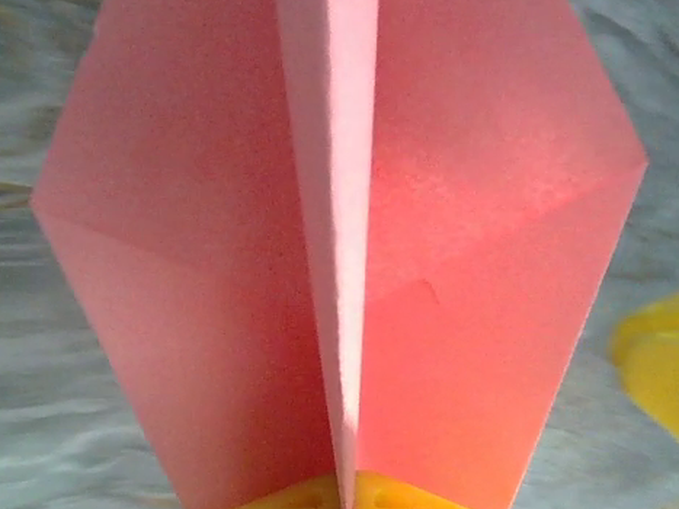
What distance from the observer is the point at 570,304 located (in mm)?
86

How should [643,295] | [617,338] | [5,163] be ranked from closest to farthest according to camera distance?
[5,163] → [617,338] → [643,295]

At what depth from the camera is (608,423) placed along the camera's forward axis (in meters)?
0.214

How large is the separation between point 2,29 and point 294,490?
107 mm

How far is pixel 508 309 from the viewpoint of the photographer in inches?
3.29

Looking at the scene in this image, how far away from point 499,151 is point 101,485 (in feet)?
0.367

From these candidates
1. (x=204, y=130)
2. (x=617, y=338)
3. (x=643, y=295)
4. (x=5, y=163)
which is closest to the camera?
(x=204, y=130)

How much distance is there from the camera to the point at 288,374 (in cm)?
8.3

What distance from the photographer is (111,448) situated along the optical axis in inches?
5.01

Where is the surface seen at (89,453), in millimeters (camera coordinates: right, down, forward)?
(-56, 45, 125)

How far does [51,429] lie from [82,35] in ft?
0.280

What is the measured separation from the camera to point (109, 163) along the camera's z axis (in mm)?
75

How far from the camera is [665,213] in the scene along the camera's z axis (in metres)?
0.226

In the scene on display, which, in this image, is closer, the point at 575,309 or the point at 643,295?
the point at 575,309

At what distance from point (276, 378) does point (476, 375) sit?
3.0 centimetres

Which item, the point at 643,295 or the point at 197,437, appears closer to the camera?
the point at 197,437

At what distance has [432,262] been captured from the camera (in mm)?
78

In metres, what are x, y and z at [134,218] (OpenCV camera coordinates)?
(-0.027, -0.005, 0.076)

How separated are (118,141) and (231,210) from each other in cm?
1.7

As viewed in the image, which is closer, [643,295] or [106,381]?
[106,381]

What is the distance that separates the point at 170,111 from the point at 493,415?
0.215 ft

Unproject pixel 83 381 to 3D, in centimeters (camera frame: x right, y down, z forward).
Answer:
(-5.7, 2.8, 12.5)

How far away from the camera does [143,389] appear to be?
0.083 meters
